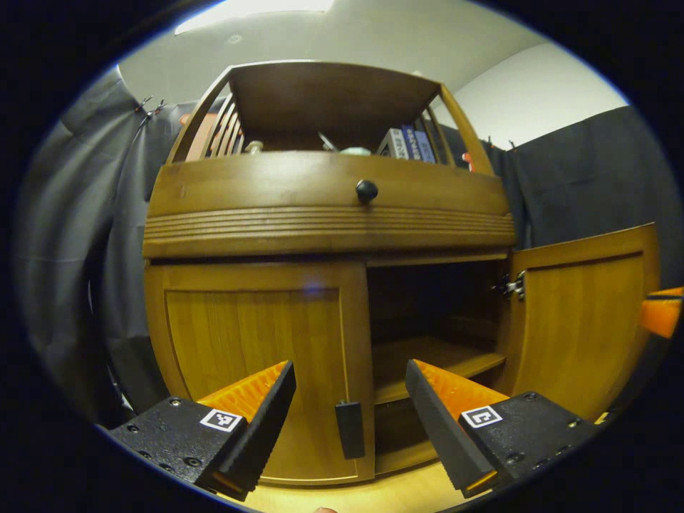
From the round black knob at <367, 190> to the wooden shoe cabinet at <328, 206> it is 5.0 centimeters.
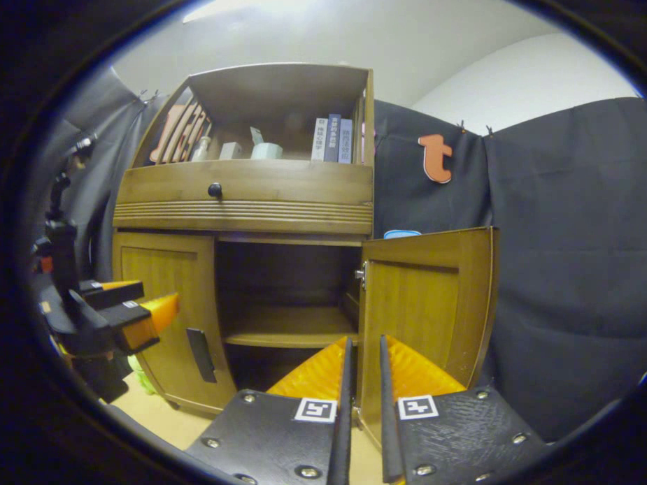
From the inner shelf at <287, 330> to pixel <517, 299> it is 79.0 centimeters.
